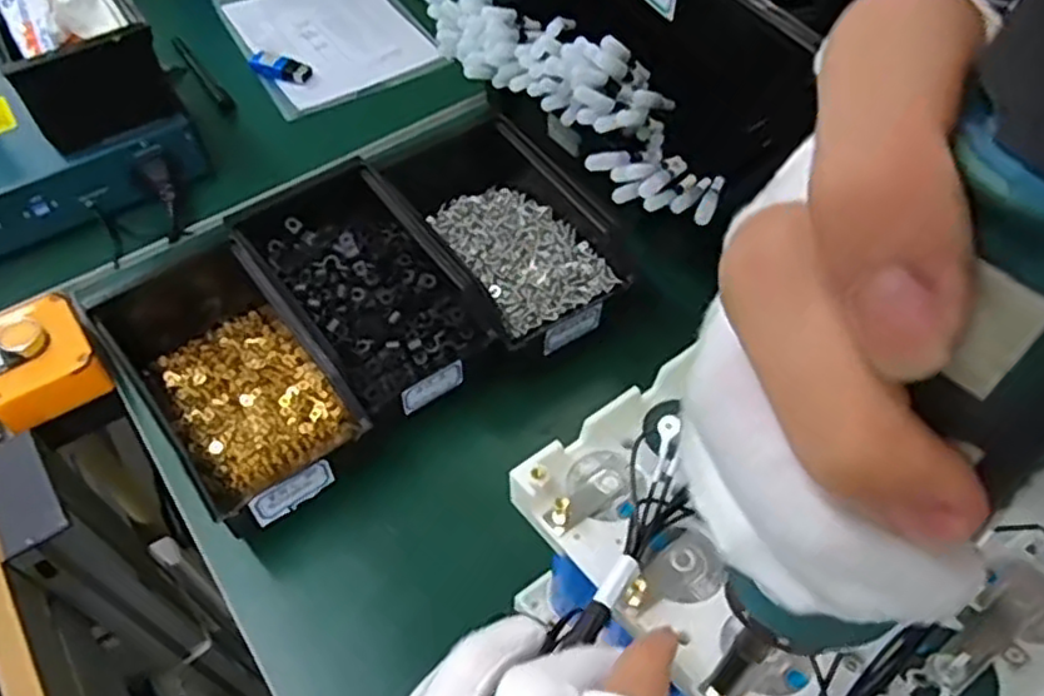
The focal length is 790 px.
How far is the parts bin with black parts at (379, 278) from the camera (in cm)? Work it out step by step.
Edge pixels: (297, 192), (446, 394)
Actual size ≈ 16.4 cm
Apparent size = √((446 - 297)² + (394 - 192)²) = 251 px
Distance from the camera = focal length · actual size / apparent size = 790 · 16.4 / 251 = 51.6 cm
